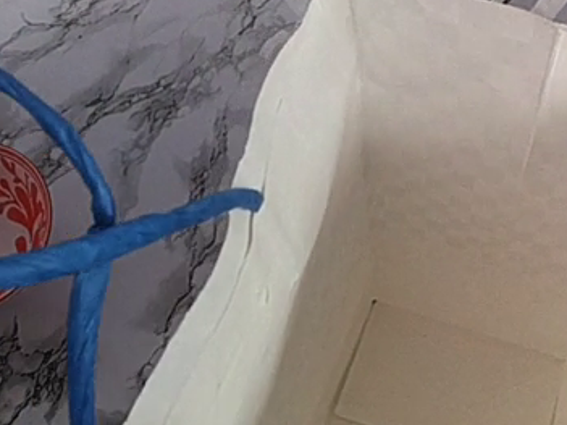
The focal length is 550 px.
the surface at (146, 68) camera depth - 43.6 cm
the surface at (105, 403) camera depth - 32.6 cm
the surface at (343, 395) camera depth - 35.8 cm
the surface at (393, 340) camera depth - 37.7 cm
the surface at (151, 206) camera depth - 38.8 cm
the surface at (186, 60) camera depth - 44.8 cm
